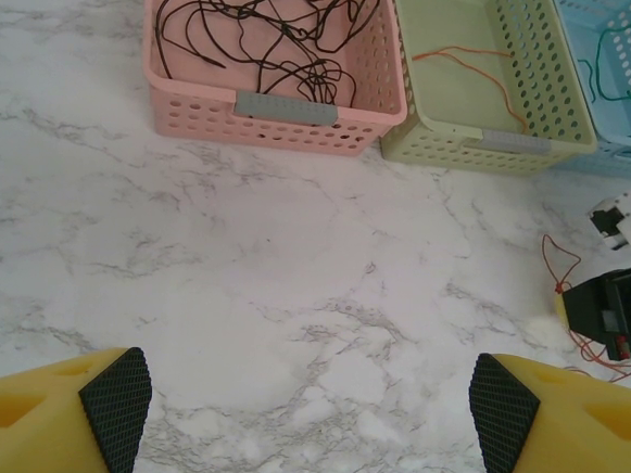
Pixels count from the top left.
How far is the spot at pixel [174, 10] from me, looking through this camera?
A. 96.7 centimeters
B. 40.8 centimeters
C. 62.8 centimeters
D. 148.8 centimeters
B
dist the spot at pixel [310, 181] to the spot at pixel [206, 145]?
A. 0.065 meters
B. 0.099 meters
B
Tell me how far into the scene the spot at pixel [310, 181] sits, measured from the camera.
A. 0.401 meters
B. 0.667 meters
A
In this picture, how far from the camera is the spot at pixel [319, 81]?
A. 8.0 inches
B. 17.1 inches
B
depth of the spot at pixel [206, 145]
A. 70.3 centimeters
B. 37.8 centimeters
B
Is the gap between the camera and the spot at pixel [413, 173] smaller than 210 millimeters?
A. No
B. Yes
A
